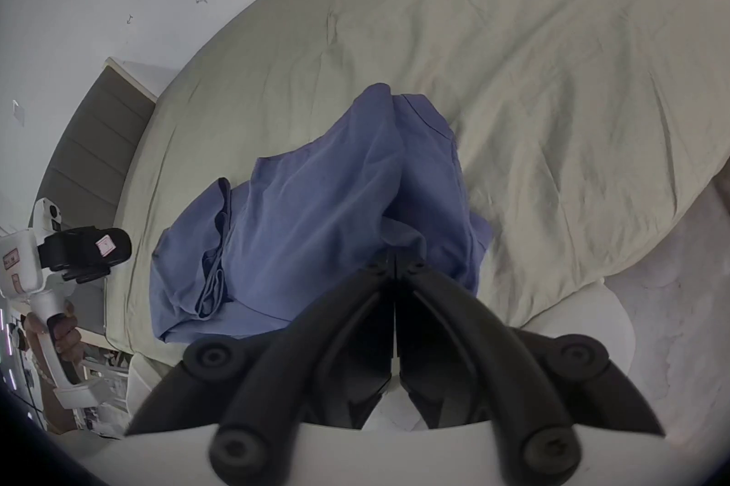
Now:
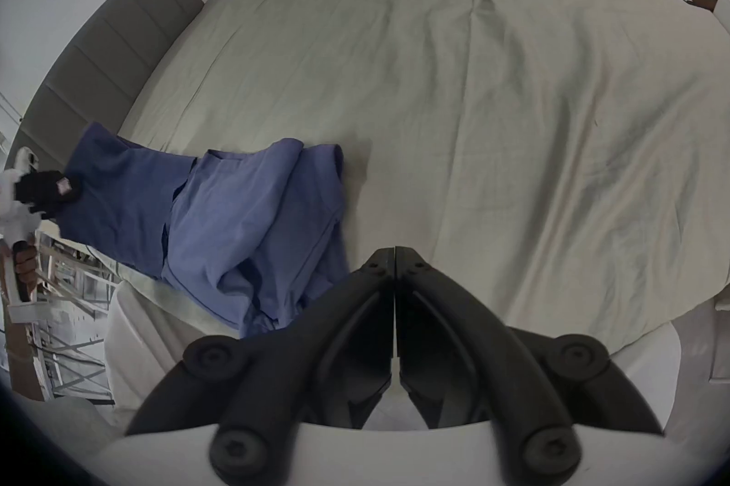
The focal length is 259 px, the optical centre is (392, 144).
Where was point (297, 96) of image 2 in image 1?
[213, 167]
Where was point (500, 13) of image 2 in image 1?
[345, 41]
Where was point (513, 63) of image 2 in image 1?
[348, 83]
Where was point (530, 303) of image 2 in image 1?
hidden
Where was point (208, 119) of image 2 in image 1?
[165, 204]
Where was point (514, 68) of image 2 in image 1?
[348, 87]
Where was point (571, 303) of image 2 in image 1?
hidden
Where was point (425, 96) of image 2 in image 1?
[284, 138]
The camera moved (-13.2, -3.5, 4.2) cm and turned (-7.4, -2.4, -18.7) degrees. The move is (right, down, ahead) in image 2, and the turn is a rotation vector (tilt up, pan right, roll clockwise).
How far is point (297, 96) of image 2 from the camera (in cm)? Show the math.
Same point in image 1: (213, 167)
Lens distortion: too large to triangulate
Depth ≈ 29.8 cm
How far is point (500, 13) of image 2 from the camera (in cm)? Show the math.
Same point in image 1: (345, 41)
Lens distortion: too large to triangulate
Depth ≈ 28.2 cm
